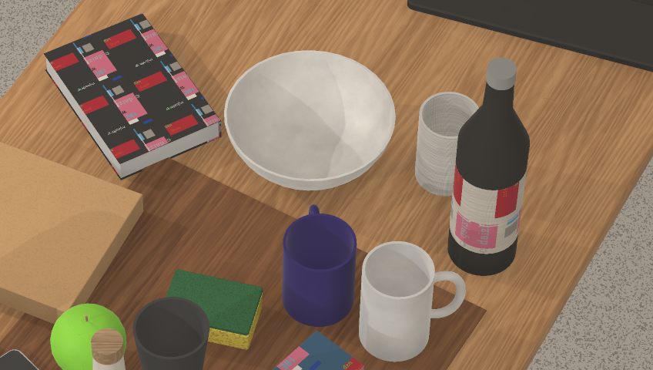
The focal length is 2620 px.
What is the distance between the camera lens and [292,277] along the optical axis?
9.135 ft

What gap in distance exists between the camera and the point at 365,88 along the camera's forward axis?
299.2 cm

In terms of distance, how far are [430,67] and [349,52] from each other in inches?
3.81

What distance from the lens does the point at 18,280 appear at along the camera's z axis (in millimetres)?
2822

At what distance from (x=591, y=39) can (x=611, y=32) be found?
0.027 meters

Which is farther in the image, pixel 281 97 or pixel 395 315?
pixel 281 97

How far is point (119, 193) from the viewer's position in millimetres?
2900

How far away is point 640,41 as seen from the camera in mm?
3089

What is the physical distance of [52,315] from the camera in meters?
2.814

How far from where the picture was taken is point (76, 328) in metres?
2.734

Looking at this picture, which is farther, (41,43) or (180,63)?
(41,43)

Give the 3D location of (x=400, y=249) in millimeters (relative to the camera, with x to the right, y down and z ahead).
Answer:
(78, 68, 2771)

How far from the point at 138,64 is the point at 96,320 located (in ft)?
1.312

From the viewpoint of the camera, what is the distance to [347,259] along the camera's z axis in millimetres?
2766

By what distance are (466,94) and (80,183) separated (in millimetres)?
468

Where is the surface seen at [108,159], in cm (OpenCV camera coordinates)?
(-24.7, -2.9, 297.2)

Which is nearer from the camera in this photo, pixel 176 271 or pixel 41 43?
pixel 176 271
